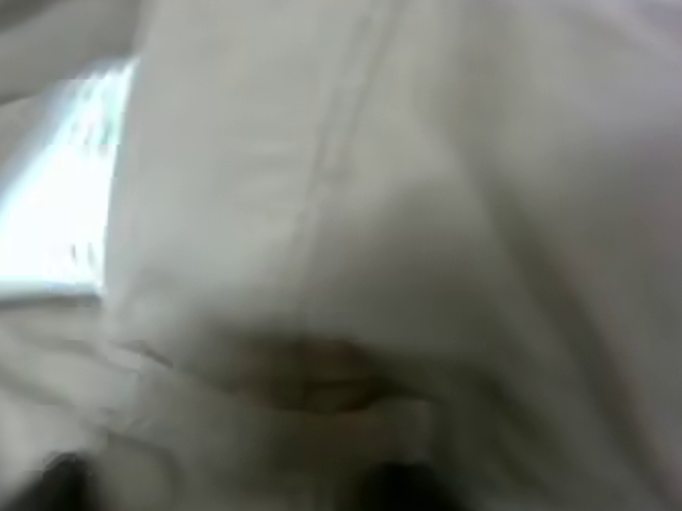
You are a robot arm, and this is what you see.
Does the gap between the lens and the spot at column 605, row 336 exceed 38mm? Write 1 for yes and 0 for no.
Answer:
1
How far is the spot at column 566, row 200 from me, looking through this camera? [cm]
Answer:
The depth is 9.6cm.
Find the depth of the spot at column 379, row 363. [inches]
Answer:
Depth: 3.7in.
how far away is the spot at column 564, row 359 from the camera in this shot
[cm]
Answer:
It's 9.6cm away.
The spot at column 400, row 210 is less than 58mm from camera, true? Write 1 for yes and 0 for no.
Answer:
0
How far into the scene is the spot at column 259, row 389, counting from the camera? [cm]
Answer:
That's 9.5cm.
